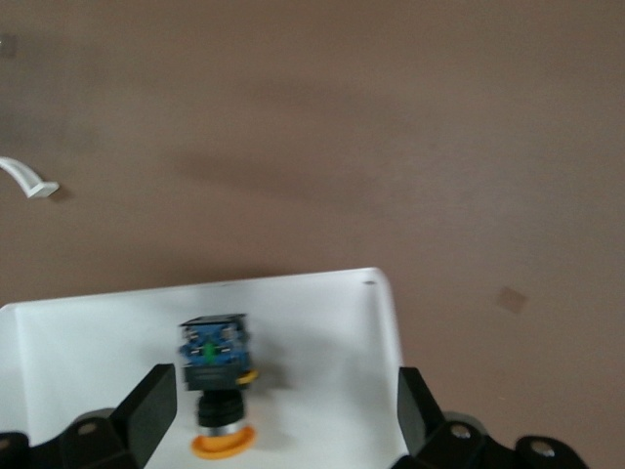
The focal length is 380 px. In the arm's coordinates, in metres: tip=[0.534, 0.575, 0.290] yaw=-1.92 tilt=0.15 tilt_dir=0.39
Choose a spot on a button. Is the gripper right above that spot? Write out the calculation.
Button: pixel (216, 376)
Spot straight below the gripper: (312, 321)
Error right in the image ~ -0.054 m
Error up in the image ~ -0.024 m
Image right, in the arm's axes = (cos(yaw), sin(yaw)) = (cos(-1.92), sin(-1.92)) = (-0.342, -0.940)
Image up, in the arm's axes = (-sin(yaw), cos(yaw)) = (0.940, -0.342)
Move = error right * image right + error up * image up = -0.054 * (-0.342, -0.940) + (-0.024) * (0.940, -0.342) = (-0.004, 0.059) m
New position = tip + move = (0.534, 0.575) + (-0.004, 0.059) = (0.530, 0.634) m
Length of the move = sqrt((-0.004)**2 + 0.059**2) = 0.059 m
Lined up (within 0.02 m)? 0.059 >= 0.02, so no
